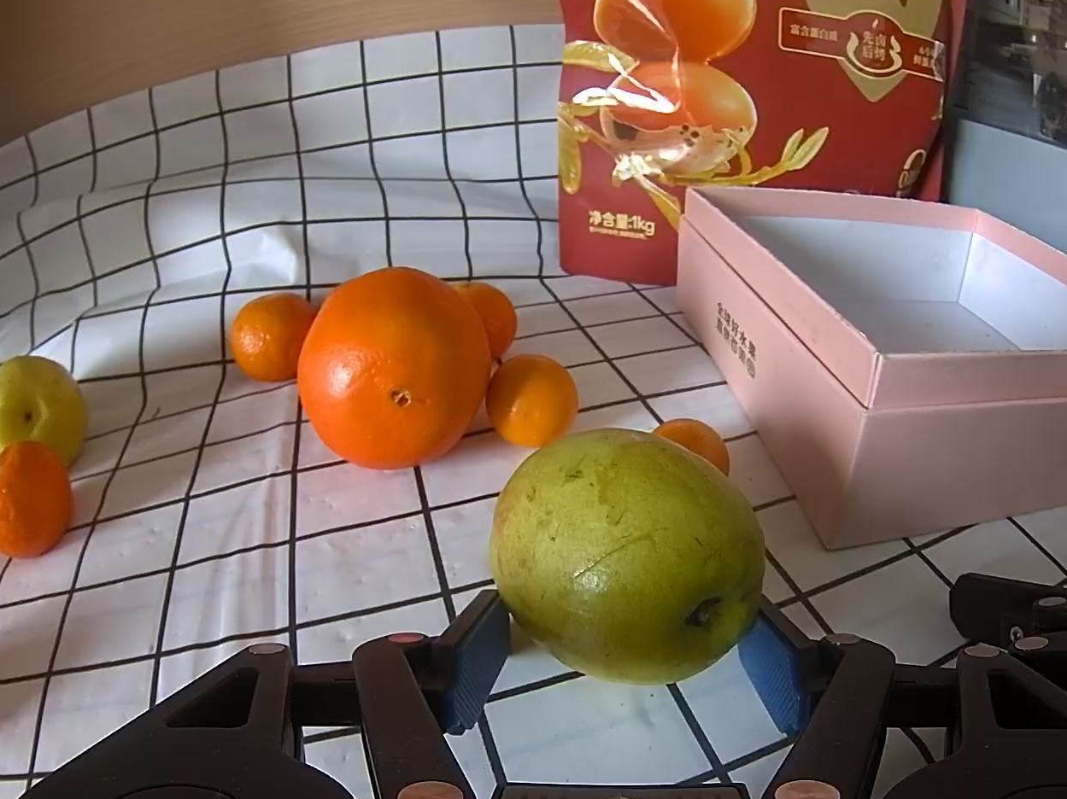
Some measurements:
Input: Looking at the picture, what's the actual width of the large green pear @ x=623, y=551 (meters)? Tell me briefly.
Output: The large green pear @ x=623, y=551 is approximately 0.055 meters in width.
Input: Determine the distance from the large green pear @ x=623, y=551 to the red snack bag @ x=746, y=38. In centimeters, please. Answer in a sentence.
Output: Measured in 3D, the distance from the large green pear @ x=623, y=551 to the red snack bag @ x=746, y=38 is 30.0 centimeters.
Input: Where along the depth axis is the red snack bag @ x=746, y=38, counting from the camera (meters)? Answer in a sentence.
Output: Along the camera's viewing axis, the red snack bag @ x=746, y=38 is 0.282 meters out.
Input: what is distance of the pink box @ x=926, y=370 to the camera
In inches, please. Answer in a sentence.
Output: From the viewpoint of this photo, the pink box @ x=926, y=370 is 6.1 inches away.
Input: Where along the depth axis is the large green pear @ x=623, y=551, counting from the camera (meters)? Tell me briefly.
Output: The depth of the large green pear @ x=623, y=551 is 0.113 meters.
